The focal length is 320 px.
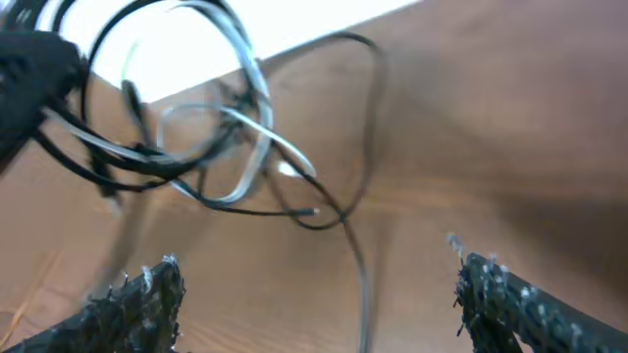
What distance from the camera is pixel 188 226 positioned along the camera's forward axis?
0.515m

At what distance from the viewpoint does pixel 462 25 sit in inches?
15.77

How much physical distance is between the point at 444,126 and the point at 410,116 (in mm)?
45

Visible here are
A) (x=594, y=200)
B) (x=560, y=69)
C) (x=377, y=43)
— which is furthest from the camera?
(x=377, y=43)

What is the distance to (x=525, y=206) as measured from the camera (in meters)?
0.267

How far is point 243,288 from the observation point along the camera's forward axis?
392mm

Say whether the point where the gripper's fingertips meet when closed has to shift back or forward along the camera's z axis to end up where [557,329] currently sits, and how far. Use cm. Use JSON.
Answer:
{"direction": "back", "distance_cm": 3.7}

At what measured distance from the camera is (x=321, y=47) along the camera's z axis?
553 millimetres

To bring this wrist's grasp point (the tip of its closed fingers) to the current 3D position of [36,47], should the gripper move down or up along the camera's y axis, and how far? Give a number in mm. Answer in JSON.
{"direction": "up", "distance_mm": 83}

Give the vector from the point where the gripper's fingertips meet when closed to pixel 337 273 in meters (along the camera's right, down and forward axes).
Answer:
(0.027, 0.068, 0.239)

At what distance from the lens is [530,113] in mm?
301

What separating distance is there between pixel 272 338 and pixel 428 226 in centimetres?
20.1

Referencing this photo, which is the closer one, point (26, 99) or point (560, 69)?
point (26, 99)

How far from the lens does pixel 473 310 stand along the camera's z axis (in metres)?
0.087

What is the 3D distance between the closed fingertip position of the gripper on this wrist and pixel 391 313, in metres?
0.223

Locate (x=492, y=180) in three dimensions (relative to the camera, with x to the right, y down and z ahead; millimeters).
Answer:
(167, 5, 292)

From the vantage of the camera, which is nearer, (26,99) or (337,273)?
(26,99)

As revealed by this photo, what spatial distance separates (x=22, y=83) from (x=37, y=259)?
931mm

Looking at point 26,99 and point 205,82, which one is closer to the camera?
point 26,99

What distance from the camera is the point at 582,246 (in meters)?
0.234

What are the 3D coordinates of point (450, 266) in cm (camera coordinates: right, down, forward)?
(12.2, 8.0, 27.7)

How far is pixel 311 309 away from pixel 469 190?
196 mm

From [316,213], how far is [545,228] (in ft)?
0.737

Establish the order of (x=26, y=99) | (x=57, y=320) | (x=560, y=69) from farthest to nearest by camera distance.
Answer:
(x=57, y=320), (x=560, y=69), (x=26, y=99)

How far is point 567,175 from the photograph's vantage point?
0.856ft

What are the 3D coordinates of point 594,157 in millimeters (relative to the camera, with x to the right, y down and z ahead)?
(230, -14, 257)

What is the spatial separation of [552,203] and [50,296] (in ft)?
2.904
